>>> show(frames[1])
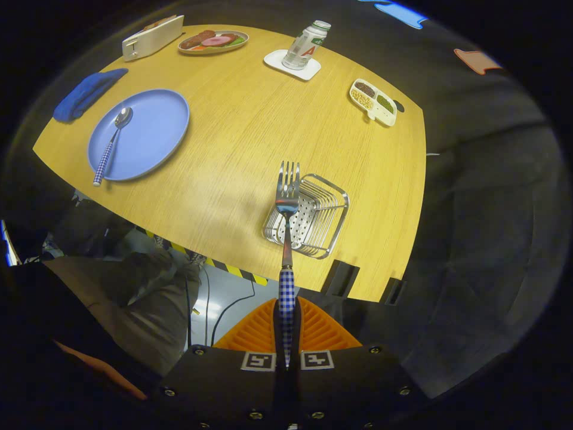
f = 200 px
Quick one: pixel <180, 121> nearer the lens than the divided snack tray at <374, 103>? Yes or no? Yes
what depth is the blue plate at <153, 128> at 25.6 cm
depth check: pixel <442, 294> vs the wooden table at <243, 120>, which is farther Pixel <442, 294>
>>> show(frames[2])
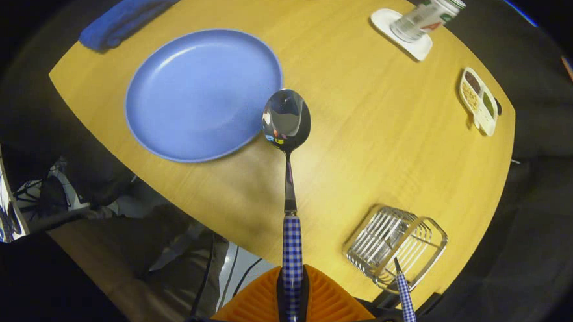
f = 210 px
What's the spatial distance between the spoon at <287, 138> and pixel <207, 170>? 14.3 cm
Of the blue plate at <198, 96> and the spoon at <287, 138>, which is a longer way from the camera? The blue plate
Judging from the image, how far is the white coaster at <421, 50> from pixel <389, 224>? 38.6 cm
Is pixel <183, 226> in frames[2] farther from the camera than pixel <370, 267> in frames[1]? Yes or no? Yes
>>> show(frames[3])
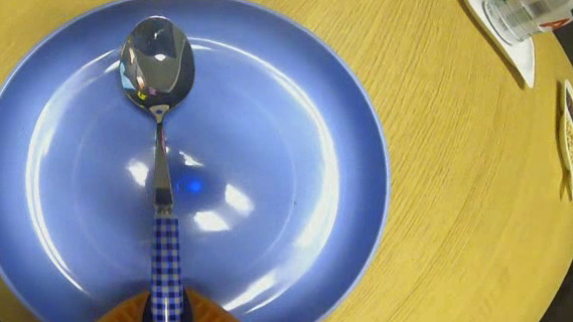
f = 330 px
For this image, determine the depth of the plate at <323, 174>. 18.3 cm
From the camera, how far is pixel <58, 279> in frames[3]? 12.1 cm
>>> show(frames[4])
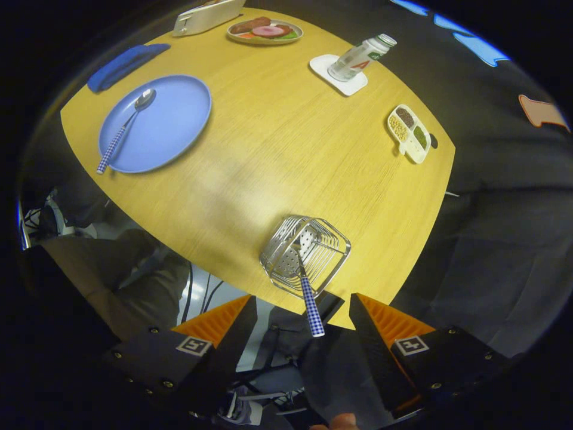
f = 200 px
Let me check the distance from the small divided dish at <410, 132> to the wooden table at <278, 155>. 34.3 cm
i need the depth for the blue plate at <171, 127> 24.5 cm
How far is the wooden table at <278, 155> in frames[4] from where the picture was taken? 30.6 cm
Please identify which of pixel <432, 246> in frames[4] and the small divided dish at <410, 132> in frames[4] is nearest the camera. The small divided dish at <410, 132> in frames[4]
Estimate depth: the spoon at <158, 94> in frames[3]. 14.2 cm
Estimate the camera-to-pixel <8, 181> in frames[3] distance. 11.0 cm
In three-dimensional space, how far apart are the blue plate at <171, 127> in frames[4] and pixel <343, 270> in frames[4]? 42.2 cm
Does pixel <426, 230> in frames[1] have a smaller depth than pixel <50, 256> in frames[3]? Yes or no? No
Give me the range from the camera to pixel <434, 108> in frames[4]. 40.1 cm
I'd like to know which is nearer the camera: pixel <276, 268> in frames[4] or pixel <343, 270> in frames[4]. Pixel <276, 268> in frames[4]
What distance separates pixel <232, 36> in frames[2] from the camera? 24.1 cm
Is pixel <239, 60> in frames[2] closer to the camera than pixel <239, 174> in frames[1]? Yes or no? Yes
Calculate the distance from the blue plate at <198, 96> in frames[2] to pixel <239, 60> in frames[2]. 7.8 cm
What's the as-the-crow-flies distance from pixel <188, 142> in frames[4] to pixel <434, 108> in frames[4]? 69.1 cm
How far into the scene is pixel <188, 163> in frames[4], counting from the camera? 26.7 cm
